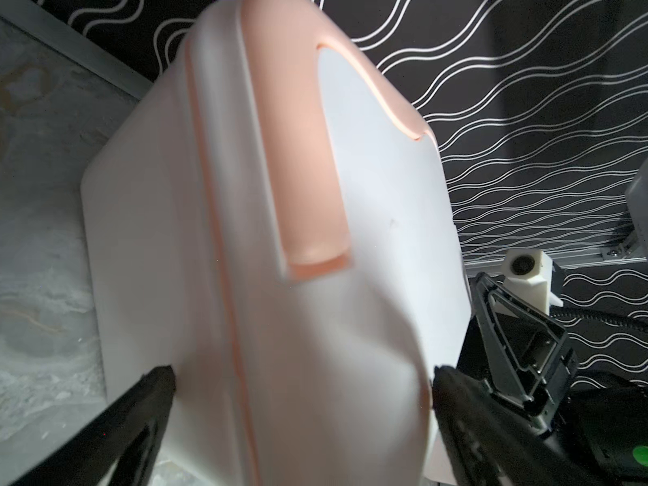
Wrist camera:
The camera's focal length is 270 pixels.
Input: Give the depth of the point at (25, 139) relative to the camera.
Output: Estimated at 0.128 m.
Input: Give the depth of the point at (623, 312) relative to the camera.
Output: Estimated at 0.640 m.
Input: Give the depth of the point at (606, 225) relative to the camera.
Output: Estimated at 0.559 m.
Input: Give the depth of the point at (548, 158) relative to the camera.
Output: Estimated at 0.358 m.
Input: Give the depth of the point at (56, 146) relative to the camera.
Output: Estimated at 0.138 m.
Input: Give the depth of the point at (300, 173) relative to the camera.
Output: Estimated at 0.076 m.
Input: How far are the point at (623, 312) and the point at (56, 146) from each other?
Output: It comes to 0.956 m.
Input: What's the camera's distance to the point at (333, 35)?
Output: Looks like 0.100 m.
